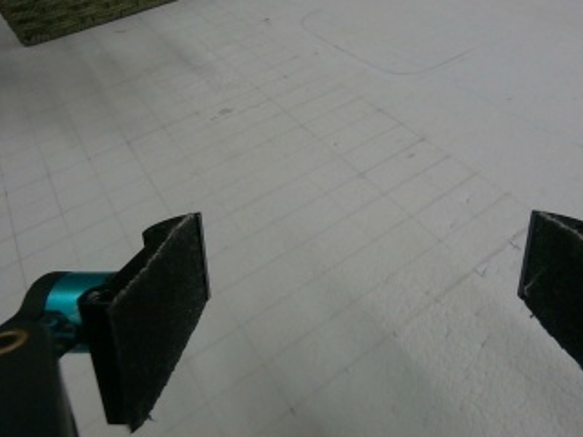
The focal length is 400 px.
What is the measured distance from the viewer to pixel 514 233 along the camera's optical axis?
0.571 feet

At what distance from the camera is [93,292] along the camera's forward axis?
6.9 centimetres

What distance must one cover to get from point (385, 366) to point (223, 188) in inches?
4.95

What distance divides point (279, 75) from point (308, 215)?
5.56 inches

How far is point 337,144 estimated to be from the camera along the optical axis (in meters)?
0.231

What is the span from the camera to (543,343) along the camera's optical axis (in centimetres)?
14.0

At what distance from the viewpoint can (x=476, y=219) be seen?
7.17 inches

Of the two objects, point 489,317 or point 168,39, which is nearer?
point 489,317

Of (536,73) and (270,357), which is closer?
(270,357)

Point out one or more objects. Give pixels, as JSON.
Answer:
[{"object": "basket", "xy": [64, 17]}]

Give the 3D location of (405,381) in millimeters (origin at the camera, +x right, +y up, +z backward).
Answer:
(41, -59, -139)

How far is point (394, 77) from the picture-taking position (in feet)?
0.896

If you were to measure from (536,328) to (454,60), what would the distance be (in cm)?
20.9

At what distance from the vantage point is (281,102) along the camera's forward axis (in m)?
0.268

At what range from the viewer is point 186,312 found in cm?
9.2

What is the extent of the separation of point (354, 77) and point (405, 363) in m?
0.206

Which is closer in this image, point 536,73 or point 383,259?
point 383,259

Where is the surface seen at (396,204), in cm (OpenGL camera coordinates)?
(5.3, 0.7, -19.5)
